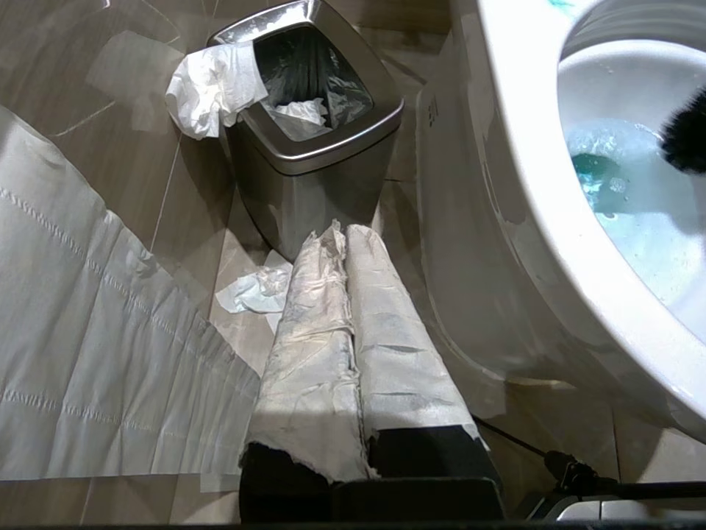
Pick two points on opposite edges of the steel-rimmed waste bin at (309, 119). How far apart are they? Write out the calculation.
Physical size ~ 21.6 cm
Endpoints: (231, 157), (393, 79)
Size in pixels = sqrt((393 - 231)**2 + (157 - 79)**2) = 180 px
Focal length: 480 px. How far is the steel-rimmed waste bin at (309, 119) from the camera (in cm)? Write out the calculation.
Depth = focal length * physical size / size in pixels = 480 * 21.6 / 180 = 57.6 cm
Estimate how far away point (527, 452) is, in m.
0.65
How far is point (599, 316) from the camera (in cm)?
31.2
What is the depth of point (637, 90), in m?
0.51
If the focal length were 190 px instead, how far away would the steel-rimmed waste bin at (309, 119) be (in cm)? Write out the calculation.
Depth = focal length * physical size / size in pixels = 190 * 21.6 / 180 = 22.8 cm
